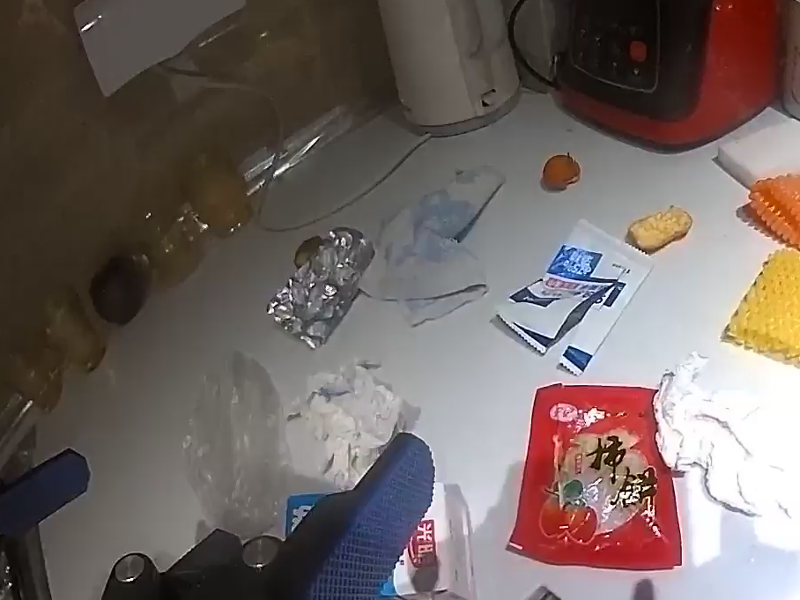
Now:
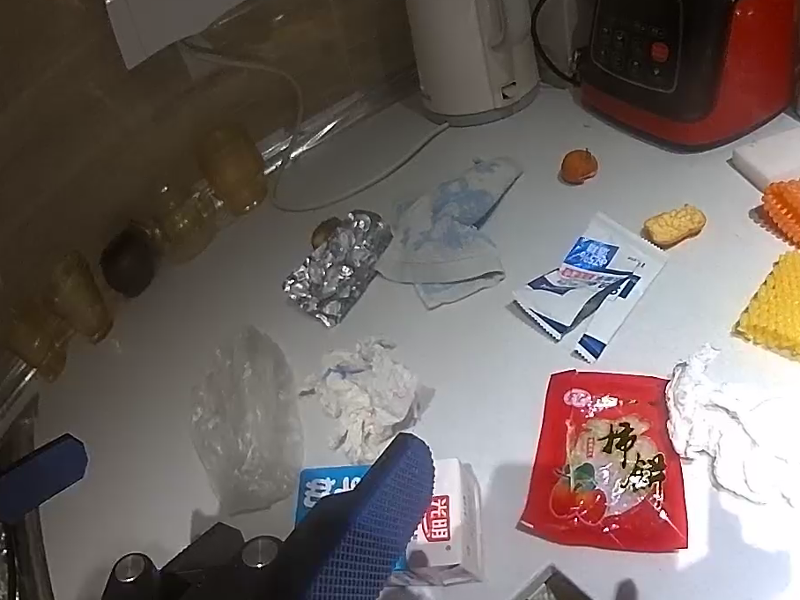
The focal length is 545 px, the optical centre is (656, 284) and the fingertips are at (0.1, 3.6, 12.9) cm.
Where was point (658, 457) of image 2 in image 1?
[648, 471]
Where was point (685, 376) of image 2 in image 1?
[674, 386]
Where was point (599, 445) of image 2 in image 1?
[587, 461]
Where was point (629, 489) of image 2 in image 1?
[619, 505]
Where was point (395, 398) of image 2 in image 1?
[378, 421]
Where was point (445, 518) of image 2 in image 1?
[431, 544]
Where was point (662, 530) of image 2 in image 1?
[655, 547]
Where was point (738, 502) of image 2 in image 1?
[733, 515]
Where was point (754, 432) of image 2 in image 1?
[747, 441]
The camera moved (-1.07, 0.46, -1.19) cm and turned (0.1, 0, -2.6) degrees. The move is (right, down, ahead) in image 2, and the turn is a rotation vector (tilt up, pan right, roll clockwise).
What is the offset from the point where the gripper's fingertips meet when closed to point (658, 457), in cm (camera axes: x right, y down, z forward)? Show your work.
In image 1: (648, 471)
Lens distortion: small
Without the rotation = (648, 471) rotated by (-0.1, 0, 2.6) degrees = (639, 472)
Disparity in x = 639 − 658 = -19 px
Pixels from centre = 639 − 656 = -17 px
Depth = (focal length × move right − pixels from centre × move ahead) ÷ disparity = (545 × (-1.07) − (-17) × (-1.19)) ÷ (-19) = (-583.15 − 20.23) ÷ (-19) = -603.38 ÷ (-19) = 31.8 cm
Right of the camera ≈ 0.2 cm
Down from the camera ≈ 10.4 cm
Offset = (right, down, depth) − fingertips = (0.2, 10.4, 31.8) − (0.1, 3.6, 12.9) = (0.1, 6.8, 18.9) cm
Would the fingertips close on that exact spot? no
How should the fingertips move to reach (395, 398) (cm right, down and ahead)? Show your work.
In image 1: (378, 421)
Lens distortion: too large to triangulate
Depth ≈ 29.9 cm
Right of the camera ≈ -15.9 cm
Down from the camera ≈ 6.9 cm
Offset = (right, down, depth) − fingertips = (-15.9, 6.9, 29.9) − (0.1, 3.6, 12.9) = (-16.0, 3.3, 17.0) cm
Would the fingertips close on that exact spot? no
